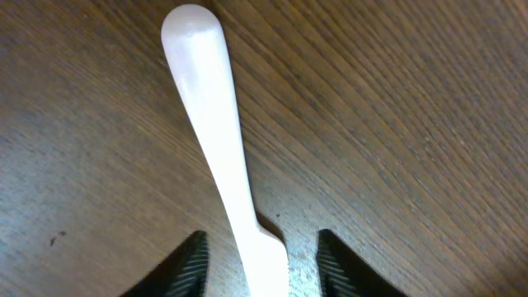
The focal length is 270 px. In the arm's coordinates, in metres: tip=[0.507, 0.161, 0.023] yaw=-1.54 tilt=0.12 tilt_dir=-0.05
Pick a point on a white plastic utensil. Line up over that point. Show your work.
White plastic utensil: pixel (193, 40)
Where the gripper would land: (262, 197)
Error right in the image ≈ -0.025 m
Error up in the image ≈ 0.069 m
Image right, in the arm's axes = (cos(yaw), sin(yaw)) = (cos(-1.54), sin(-1.54)) = (0.031, -1.000)
Image up, in the arm's axes = (-sin(yaw), cos(yaw)) = (1.000, 0.031)
Move = error right · image right + error up · image up = -0.025 · (0.031, -1.000) + 0.069 · (1.000, 0.031) = (0.068, 0.027) m
Goal = tip + move = (0.507, 0.161) + (0.068, 0.027) = (0.575, 0.188) m
Distance to move = √(0.068² + 0.027²) = 0.073 m
Already lined up (within 0.02 m)? 0.073 ≥ 0.02, so no
